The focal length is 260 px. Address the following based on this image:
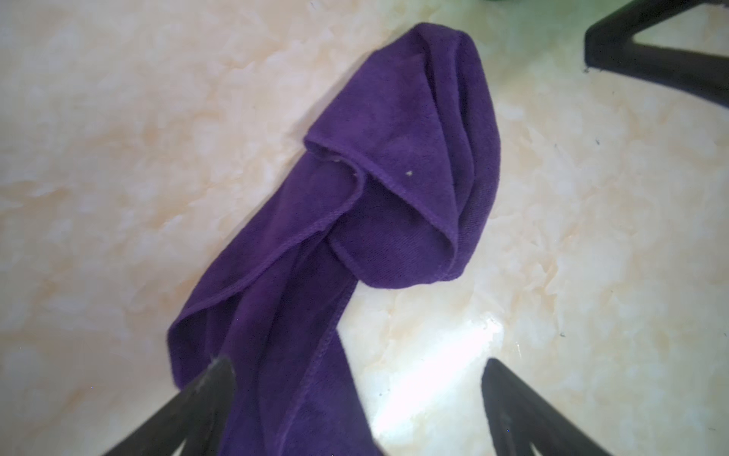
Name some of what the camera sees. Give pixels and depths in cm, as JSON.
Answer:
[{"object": "purple towel", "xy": [394, 189], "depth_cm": 15.5}]

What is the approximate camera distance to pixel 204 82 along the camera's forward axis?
0.675ft

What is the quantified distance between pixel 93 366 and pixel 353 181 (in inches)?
8.45

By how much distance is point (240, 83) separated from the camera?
0.681 ft

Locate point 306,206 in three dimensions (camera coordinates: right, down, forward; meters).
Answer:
(-0.032, -0.013, 0.169)

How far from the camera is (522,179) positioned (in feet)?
0.700

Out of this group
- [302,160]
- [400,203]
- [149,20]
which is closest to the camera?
[400,203]

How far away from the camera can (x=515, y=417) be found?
7.5 cm

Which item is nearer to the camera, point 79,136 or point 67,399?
point 67,399

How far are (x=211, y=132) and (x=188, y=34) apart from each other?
3.27 inches

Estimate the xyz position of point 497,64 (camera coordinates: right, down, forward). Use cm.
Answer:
(12.6, -13.5, 22.5)

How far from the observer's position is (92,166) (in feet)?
0.630

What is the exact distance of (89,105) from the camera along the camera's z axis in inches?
7.78

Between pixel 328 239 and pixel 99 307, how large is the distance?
16.8cm

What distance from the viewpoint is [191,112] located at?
202 millimetres

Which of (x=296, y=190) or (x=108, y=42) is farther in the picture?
(x=108, y=42)

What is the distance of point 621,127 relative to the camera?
0.738 ft

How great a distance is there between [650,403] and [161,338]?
36.9 cm
